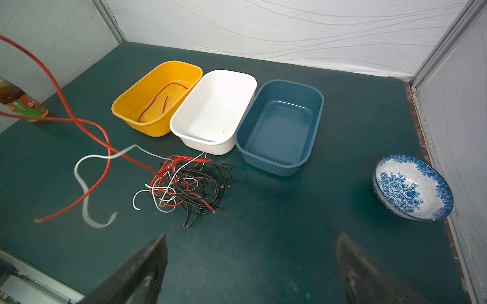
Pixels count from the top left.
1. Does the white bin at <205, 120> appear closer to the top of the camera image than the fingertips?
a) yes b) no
a
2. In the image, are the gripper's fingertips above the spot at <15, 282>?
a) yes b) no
a
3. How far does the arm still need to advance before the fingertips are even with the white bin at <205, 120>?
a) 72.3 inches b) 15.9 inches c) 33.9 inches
b
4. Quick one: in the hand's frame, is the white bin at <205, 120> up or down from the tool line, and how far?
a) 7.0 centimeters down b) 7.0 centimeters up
a
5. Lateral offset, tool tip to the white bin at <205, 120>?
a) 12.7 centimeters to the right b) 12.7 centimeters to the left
b
